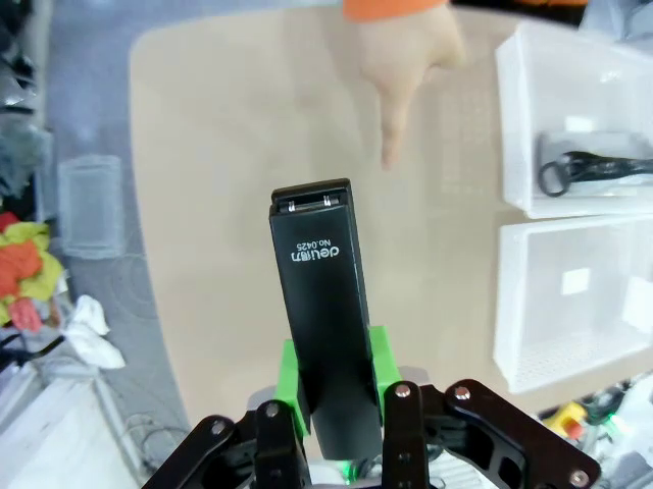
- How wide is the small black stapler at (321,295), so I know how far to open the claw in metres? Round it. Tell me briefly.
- That'd be about 0.03 m.
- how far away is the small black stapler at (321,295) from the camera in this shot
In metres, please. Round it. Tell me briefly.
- Depth: 0.13 m.
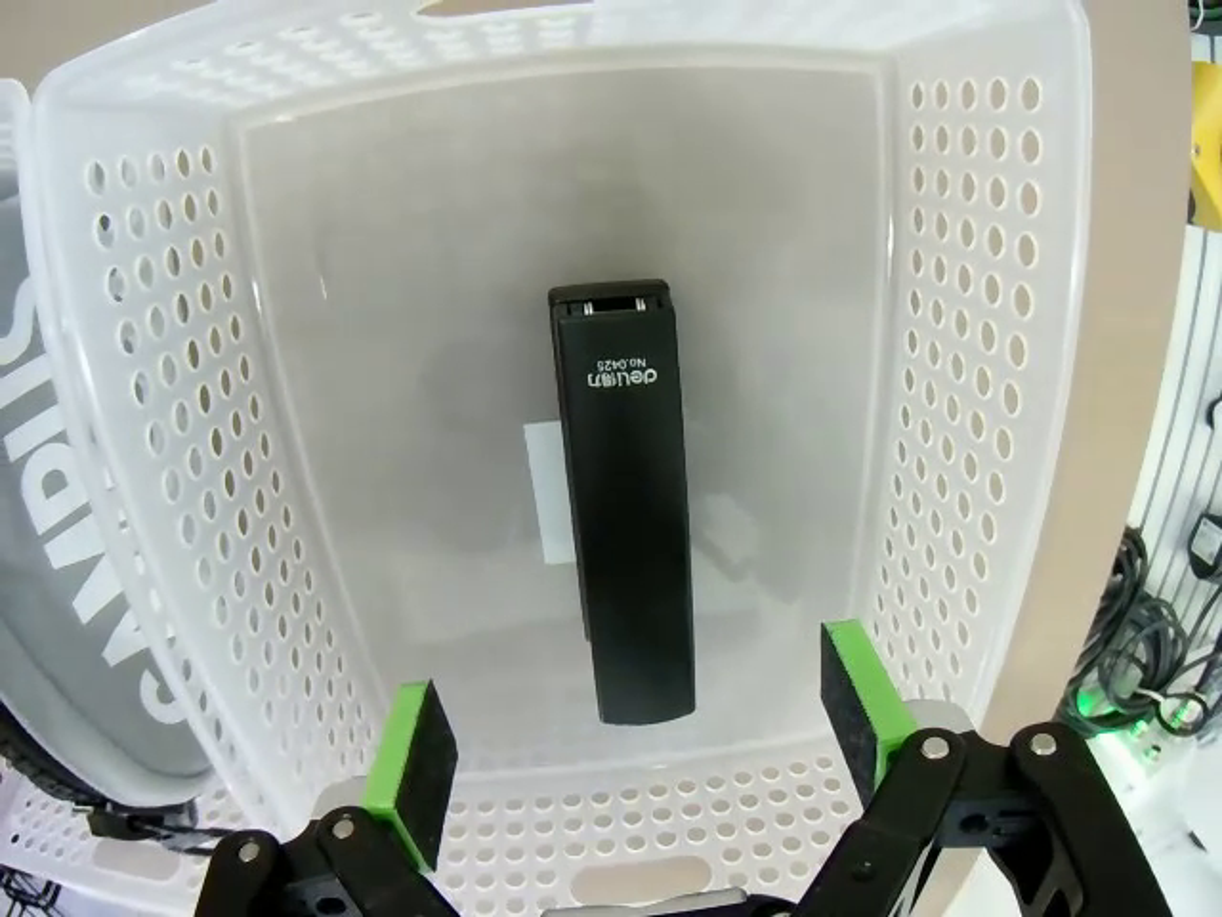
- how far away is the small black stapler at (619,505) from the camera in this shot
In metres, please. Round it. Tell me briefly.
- Depth: 0.18 m.
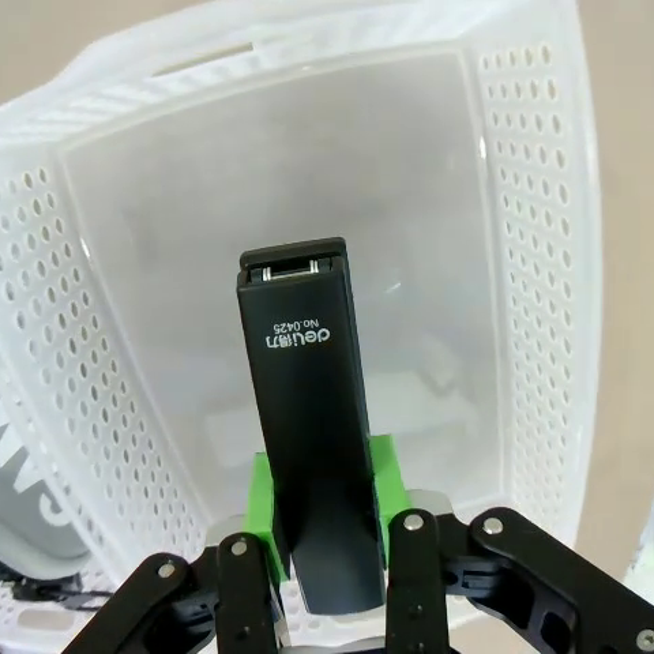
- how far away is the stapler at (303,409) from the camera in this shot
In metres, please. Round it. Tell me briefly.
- Depth: 0.13 m.
